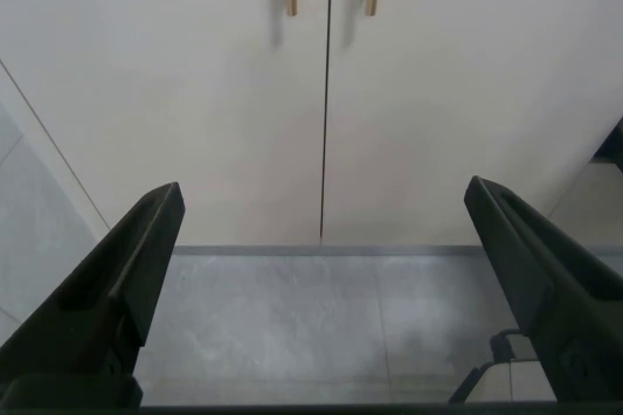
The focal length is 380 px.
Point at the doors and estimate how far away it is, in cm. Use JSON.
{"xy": [452, 99], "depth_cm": 48.7}
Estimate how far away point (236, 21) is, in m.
0.41
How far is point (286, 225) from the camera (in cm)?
67.6
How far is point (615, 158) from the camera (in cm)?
53.9
